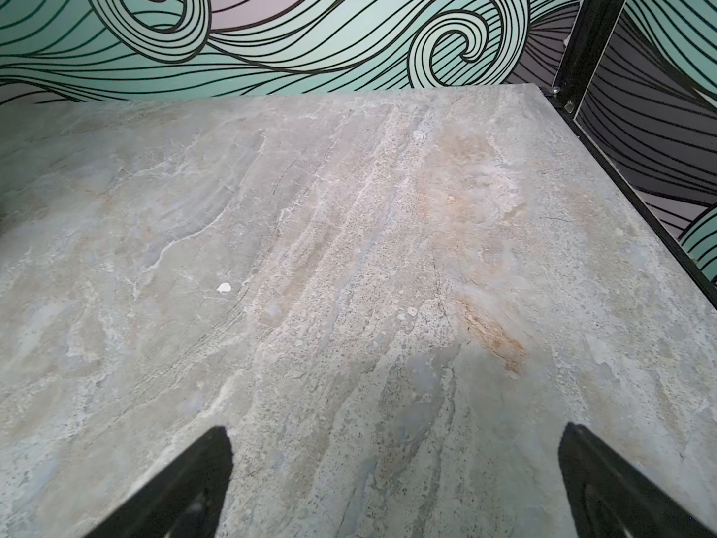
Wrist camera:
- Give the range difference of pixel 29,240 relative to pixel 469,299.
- 5.7 centimetres
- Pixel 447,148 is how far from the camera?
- 30.6 centimetres
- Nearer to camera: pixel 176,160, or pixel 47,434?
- Pixel 47,434
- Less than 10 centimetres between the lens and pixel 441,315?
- No
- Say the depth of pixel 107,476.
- 16.9 centimetres
